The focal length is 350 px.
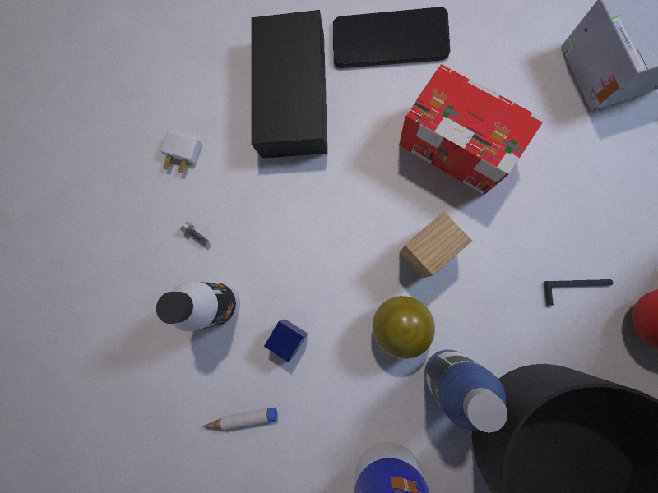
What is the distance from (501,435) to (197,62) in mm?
572

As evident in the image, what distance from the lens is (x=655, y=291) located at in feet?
1.18

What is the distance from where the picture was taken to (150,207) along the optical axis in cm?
46.5

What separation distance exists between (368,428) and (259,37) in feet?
1.60

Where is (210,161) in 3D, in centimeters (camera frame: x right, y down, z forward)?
(-15.8, -11.3, 46.4)

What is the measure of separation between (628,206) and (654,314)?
12.9 cm

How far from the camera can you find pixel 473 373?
0.31 metres

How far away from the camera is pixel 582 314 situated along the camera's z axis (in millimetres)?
391

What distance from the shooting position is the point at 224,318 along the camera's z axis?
39.6cm

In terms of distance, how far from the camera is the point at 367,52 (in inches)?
17.77

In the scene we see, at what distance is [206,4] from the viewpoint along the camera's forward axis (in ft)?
1.63

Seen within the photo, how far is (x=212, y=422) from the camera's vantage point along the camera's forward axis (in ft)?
1.34

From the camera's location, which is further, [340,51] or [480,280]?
[340,51]

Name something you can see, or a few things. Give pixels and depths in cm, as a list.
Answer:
- marker [244, 419]: 40.1 cm
- hex key [572, 283]: 39.1 cm
- bottle [198, 306]: 34.4 cm

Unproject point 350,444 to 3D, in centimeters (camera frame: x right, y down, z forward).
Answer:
(2.5, 22.7, 39.9)

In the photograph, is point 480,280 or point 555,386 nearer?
point 555,386

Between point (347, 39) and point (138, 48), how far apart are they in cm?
30.0

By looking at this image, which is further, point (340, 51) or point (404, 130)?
point (340, 51)
